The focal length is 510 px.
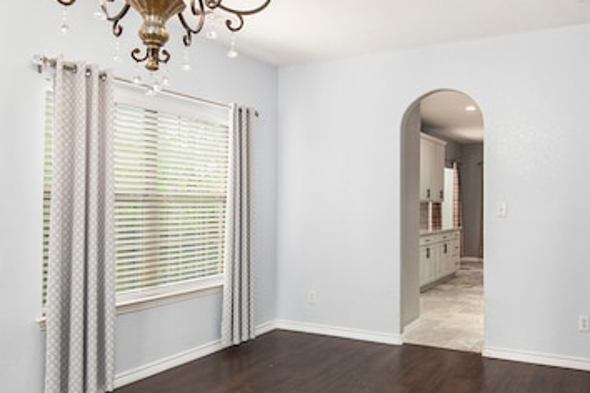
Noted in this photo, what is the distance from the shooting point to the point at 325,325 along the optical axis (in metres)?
4.97

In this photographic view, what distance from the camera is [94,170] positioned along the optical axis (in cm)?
346

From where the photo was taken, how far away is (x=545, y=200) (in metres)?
3.79

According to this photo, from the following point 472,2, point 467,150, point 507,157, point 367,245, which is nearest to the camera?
point 472,2

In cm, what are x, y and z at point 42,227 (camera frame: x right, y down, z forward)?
(-149, 18, 336)

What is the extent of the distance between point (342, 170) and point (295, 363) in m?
1.80

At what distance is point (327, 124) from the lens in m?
4.96

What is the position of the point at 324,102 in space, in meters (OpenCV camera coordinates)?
(0.31, -0.93, 4.98)

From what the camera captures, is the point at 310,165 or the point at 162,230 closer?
the point at 162,230

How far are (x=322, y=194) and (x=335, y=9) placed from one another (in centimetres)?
192

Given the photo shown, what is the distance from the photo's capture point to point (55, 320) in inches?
131

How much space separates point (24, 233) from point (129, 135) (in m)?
0.99

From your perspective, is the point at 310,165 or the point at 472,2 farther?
the point at 310,165

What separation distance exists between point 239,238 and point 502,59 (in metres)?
2.76

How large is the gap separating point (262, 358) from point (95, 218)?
5.69 ft

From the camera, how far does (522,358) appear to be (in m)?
3.88

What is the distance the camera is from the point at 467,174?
11.0 meters

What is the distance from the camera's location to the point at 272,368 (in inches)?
158

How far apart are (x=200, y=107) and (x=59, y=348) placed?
2.08 m

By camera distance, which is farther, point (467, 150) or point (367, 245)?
point (467, 150)

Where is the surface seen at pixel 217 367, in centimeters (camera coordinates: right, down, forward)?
(-56, 131, 411)

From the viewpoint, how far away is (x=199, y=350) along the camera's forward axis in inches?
174

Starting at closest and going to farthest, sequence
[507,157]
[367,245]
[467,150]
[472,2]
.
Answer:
[472,2]
[507,157]
[367,245]
[467,150]
